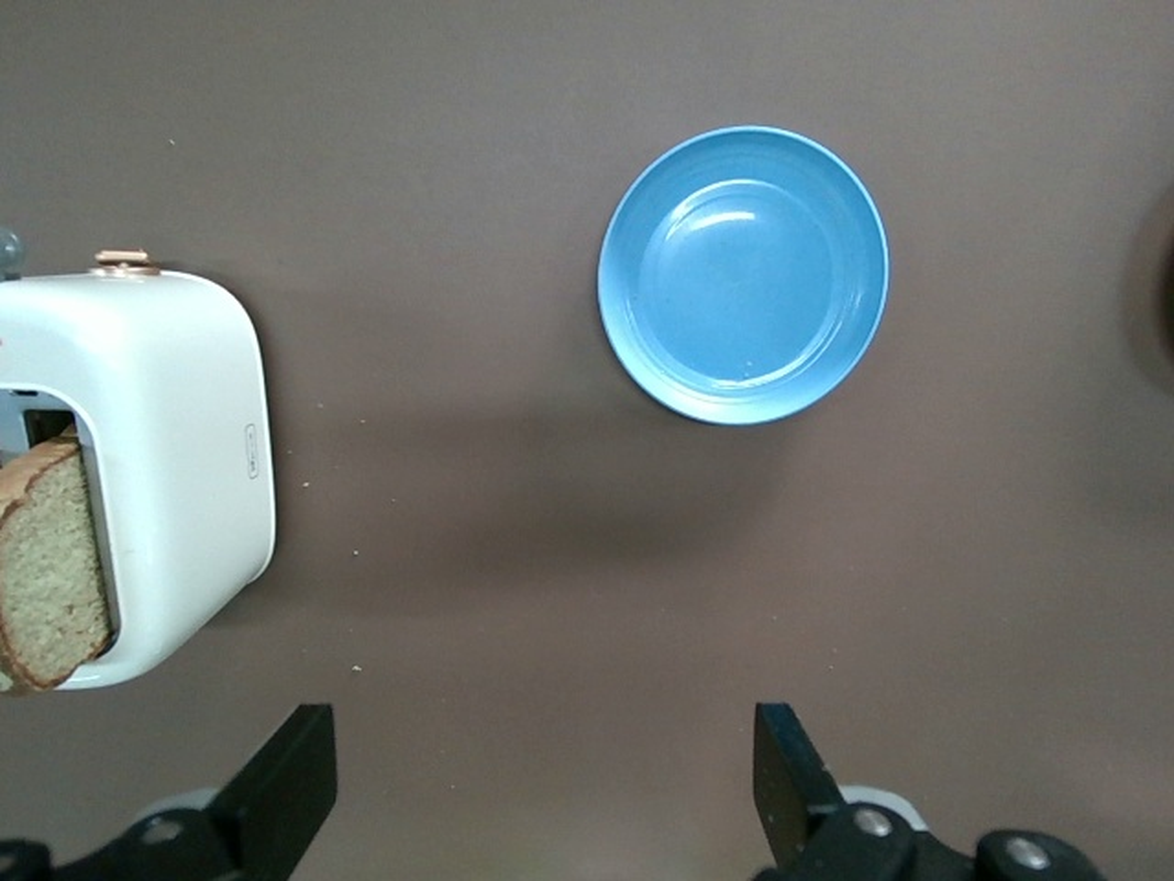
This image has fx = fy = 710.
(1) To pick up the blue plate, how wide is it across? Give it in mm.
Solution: 196 millimeters
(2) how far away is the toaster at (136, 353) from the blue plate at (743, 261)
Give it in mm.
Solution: 375 millimeters
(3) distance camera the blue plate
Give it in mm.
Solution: 496 millimeters
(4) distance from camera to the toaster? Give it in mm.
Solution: 364 millimeters
